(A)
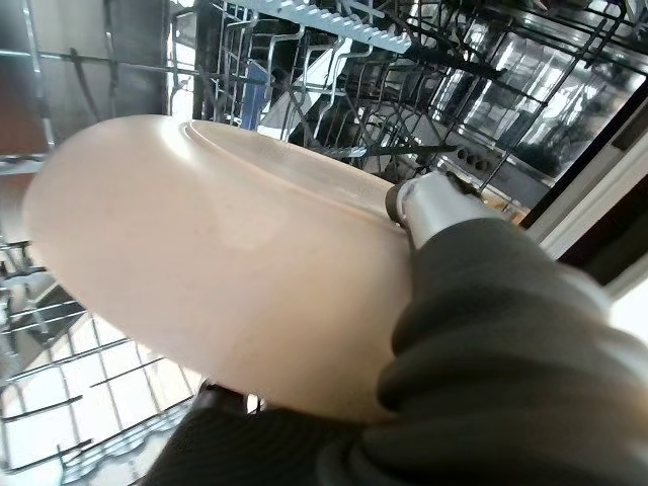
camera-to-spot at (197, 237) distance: 81 mm.
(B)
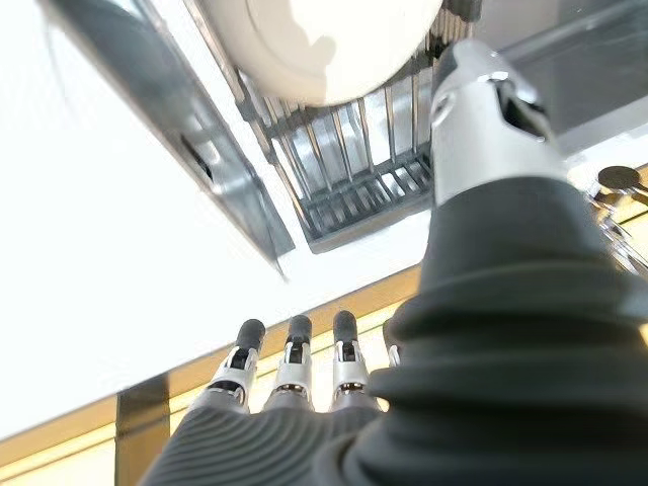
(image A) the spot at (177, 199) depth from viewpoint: 84 mm.
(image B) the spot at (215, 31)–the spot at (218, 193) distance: 119 mm.
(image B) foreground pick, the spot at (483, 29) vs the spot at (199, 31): The spot at (199, 31).
